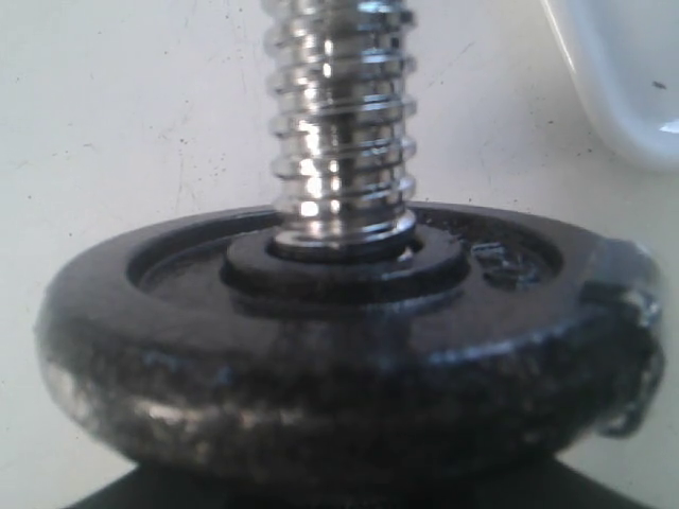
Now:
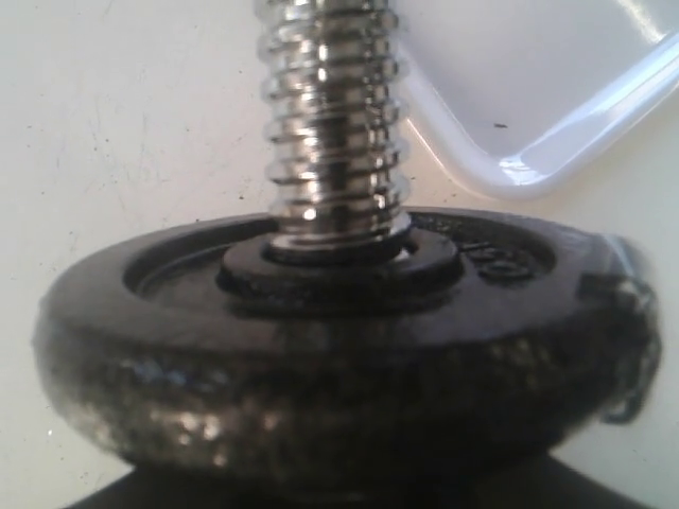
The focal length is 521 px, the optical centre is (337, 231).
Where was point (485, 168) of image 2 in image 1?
[633, 127]
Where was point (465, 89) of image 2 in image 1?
[631, 35]
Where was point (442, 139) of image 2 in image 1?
[595, 85]
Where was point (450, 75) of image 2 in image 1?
[618, 16]
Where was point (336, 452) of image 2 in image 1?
on the gripper
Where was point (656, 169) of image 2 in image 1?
out of view
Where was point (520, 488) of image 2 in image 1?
on the gripper
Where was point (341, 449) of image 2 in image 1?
on the gripper
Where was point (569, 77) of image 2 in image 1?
out of view
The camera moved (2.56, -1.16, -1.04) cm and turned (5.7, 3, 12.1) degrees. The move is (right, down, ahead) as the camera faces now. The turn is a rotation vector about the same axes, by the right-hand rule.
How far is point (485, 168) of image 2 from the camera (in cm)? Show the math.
Same point in image 1: (633, 127)
Lens distortion: small
Corrected for the turn = (633, 127) rotated by (-5.7, -3, -12.1) degrees = (571, 128)
Disparity in x = 571 - 485 = 86 px
Pixels from centre = 571 - 337 = 234 px
Depth = (focal length · move right - pixels from centre · move ahead) / disparity = (521 · 2.56 - 234 · (-1.04)) / 86 = (1333.76 - (-243.36)) / 86 = 1577.12 / 86 = 18.3 cm
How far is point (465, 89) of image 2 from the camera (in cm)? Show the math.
Same point in image 1: (631, 35)
Lens distortion: small
Corrected for the turn = (631, 35) rotated by (-5.7, -3, -12.1) degrees = (548, 46)
Disparity in x = 548 - 465 = 83 px
Pixels from centre = 548 - 337 = 211 px
Depth = (focal length · move right - pixels from centre · move ahead) / disparity = (521 · 2.56 - 211 · (-1.04)) / 83 = (1333.76 - (-219.44)) / 83 = 1553.2 / 83 = 18.7 cm
